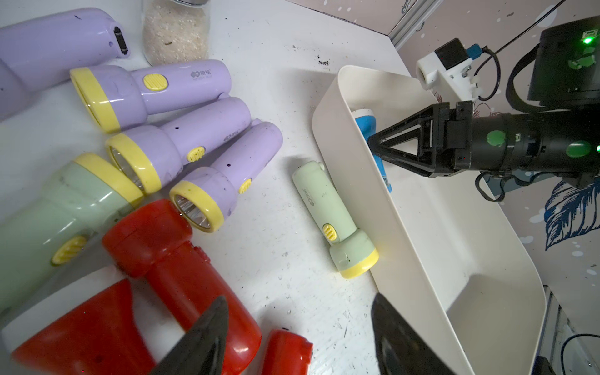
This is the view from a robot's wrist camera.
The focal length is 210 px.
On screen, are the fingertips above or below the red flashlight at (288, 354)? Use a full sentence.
The fingertips appear above the red flashlight at (288, 354) in the image.
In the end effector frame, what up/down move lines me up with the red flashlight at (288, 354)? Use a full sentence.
Looking through the wrist camera, the vertical separation between the gripper's forward line and the red flashlight at (288, 354) is 8.8 cm down.
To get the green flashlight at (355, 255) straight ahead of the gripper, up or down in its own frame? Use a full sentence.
To aim directly at the green flashlight at (355, 255), the end effector must shift, in its own frame, down.
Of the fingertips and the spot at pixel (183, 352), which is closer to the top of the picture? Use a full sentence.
The fingertips are closer to the top edge than the spot at pixel (183, 352).
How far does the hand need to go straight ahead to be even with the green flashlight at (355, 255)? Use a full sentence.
Along the gripper's pointing direction, the green flashlight at (355, 255) lies ahead of the fingertips by 9.3 cm.
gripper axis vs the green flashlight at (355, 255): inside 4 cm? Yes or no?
no
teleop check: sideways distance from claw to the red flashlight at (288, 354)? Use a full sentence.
The side offset from the fingertips to the red flashlight at (288, 354) works out to 0.7 cm to the left.
